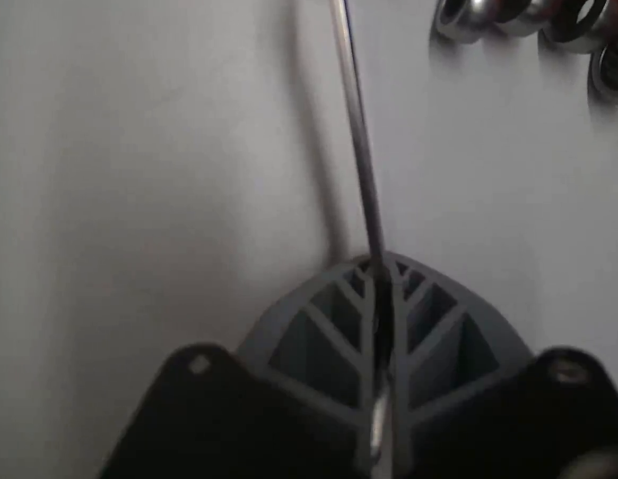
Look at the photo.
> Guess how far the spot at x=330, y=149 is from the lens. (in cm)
It's 12.9 centimeters away.
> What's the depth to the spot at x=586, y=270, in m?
The camera is 0.143 meters from the spot at x=586, y=270.
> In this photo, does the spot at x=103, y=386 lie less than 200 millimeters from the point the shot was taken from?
yes
